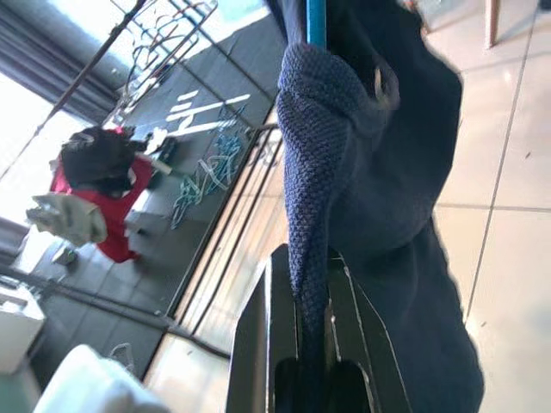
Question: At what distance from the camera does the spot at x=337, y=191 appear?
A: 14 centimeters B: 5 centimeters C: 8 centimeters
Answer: C: 8 centimeters

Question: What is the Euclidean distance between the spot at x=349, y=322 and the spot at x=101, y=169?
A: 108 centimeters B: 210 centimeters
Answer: A: 108 centimeters

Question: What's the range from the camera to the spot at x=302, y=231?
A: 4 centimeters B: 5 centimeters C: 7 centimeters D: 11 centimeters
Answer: C: 7 centimeters

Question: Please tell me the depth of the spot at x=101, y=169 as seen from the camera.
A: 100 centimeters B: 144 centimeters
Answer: A: 100 centimeters

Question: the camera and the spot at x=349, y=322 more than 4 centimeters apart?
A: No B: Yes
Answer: B: Yes

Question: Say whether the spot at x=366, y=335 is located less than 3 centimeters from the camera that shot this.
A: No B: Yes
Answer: A: No

